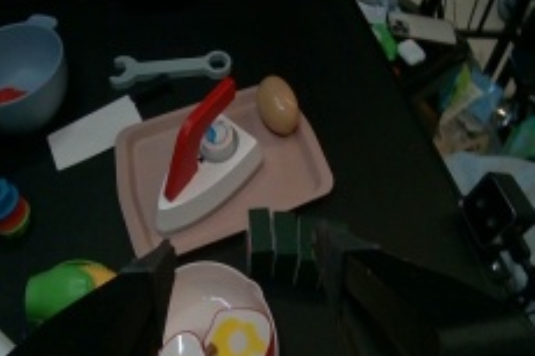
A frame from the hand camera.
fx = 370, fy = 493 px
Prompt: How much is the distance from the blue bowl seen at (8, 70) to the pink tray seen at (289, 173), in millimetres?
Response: approx. 360 millimetres

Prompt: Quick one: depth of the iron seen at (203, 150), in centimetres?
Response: approx. 37.4 centimetres

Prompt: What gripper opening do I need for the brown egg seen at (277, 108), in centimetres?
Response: approx. 4.4 centimetres

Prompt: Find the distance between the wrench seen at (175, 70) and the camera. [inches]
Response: approx. 18.7 inches

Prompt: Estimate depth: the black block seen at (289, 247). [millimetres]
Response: approx. 313 millimetres

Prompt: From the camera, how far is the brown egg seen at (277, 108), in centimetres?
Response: approx. 41.1 centimetres

